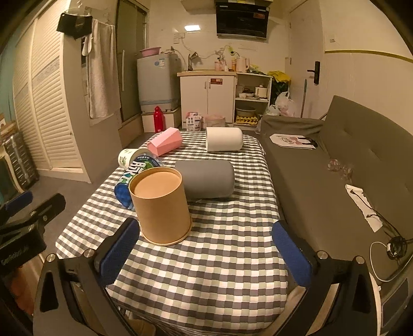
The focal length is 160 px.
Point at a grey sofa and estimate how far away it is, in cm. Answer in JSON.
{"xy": [307, 185], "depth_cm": 64.1}
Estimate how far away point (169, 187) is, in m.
0.200
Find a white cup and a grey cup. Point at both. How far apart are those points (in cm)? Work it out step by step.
White cup: at (224, 139), depth ≈ 42.6 cm
Grey cup: at (207, 178), depth ≈ 25.9 cm
Difference across the image ≈ 11.2 cm
Depth difference = 42.6 - 25.9 = 16.7 cm
Distance = √(difference across the image² + depth difference²) = √(11.2² + 16.7²) = 20.1 cm
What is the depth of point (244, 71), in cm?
175.3
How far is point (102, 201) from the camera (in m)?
0.279
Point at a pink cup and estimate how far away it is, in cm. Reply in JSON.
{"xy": [165, 142], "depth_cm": 42.4}
